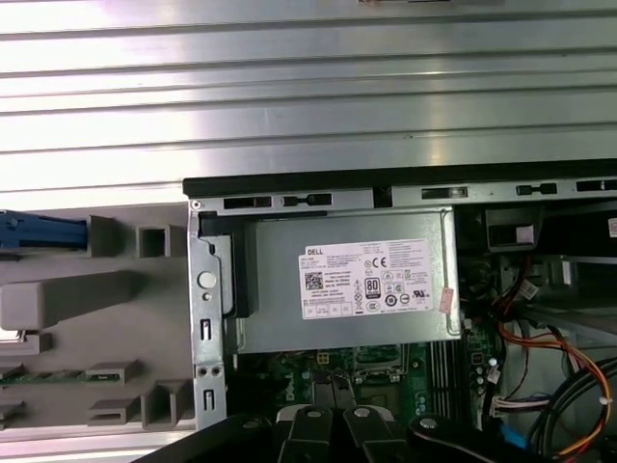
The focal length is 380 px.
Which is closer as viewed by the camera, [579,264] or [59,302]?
[59,302]

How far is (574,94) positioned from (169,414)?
506mm

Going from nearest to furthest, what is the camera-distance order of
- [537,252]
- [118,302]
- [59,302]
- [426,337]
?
1. [426,337]
2. [59,302]
3. [537,252]
4. [118,302]

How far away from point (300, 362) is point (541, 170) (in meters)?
0.252

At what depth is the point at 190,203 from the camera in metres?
0.213

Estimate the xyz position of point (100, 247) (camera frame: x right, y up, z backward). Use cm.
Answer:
(-18.9, -1.1, -34.3)

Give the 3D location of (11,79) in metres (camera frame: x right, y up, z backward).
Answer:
(-0.298, 0.156, -0.378)

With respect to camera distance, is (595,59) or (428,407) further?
(595,59)

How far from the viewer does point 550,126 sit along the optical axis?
38.9 centimetres

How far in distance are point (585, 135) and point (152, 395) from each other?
1.621ft

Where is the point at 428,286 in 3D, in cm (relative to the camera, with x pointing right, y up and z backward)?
(7.0, -3.0, -22.3)

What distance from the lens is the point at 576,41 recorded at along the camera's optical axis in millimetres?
390

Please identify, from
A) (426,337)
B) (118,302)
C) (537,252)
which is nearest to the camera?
(426,337)

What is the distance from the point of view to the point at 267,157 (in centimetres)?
38.1

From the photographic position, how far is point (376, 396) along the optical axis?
0.358 metres

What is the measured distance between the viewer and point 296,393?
355mm

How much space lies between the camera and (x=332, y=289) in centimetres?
22.1

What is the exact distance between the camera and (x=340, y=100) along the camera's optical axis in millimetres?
385

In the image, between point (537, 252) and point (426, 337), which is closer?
point (426, 337)

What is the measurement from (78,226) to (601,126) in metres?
0.513

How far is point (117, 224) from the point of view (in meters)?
0.369

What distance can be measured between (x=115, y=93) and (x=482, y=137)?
0.374 metres

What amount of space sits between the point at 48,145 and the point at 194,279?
0.285 m
